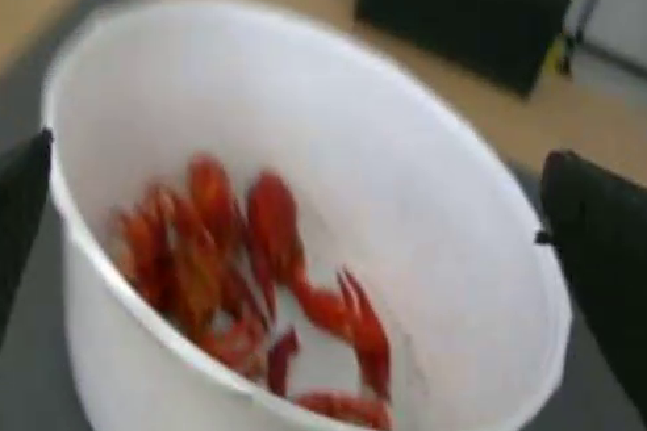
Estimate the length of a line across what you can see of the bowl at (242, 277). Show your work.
Physical span ≈ 21.6 cm
Endpoints: (80, 404), (454, 112)
Span in pixels = sqrt((454 - 80)^2 + (404 - 112)^2) = 474 px
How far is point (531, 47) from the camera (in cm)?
64.7
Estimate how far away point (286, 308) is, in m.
0.33
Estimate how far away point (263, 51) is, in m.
0.36
